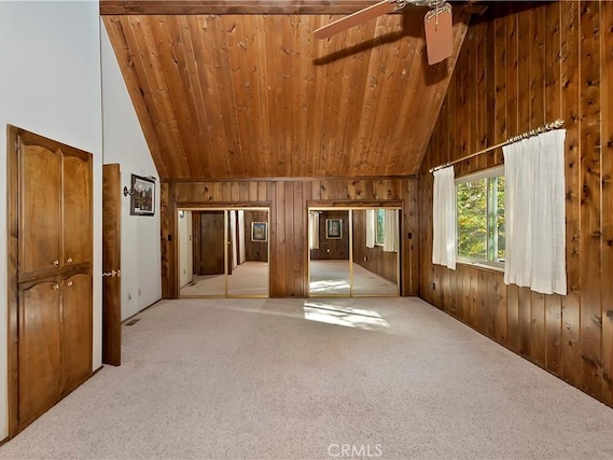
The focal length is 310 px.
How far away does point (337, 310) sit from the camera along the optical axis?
504 centimetres

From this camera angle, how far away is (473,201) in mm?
4340

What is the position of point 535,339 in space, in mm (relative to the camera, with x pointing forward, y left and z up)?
(3106, -2223, -1068)

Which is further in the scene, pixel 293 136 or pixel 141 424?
pixel 293 136

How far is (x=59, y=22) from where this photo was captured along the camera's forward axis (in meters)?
2.44

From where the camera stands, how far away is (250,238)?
33.6 feet

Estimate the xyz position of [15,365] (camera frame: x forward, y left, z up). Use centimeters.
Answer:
(197, 191, -89)

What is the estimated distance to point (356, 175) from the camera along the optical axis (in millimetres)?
5895

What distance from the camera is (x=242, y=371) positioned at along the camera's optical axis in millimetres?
2899

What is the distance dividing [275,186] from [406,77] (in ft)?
9.43

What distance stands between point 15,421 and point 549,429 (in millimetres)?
3517

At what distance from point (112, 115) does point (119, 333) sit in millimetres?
2885

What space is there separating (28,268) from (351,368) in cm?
272

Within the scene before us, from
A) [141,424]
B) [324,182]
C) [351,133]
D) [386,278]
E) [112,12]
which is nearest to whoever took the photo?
[141,424]

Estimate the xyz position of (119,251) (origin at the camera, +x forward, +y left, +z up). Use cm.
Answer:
(300, 186, -21)

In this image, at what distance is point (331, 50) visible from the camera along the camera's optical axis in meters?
3.86

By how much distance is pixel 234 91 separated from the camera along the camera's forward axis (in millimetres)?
4262

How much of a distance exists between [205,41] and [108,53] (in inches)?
48.1

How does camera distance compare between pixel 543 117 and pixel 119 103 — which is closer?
pixel 543 117

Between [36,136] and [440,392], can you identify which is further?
[440,392]

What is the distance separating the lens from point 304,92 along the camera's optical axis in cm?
434

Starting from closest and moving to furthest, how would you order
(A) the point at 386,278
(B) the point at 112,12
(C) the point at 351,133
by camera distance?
(B) the point at 112,12 → (C) the point at 351,133 → (A) the point at 386,278

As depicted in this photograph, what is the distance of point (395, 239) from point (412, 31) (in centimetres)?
370
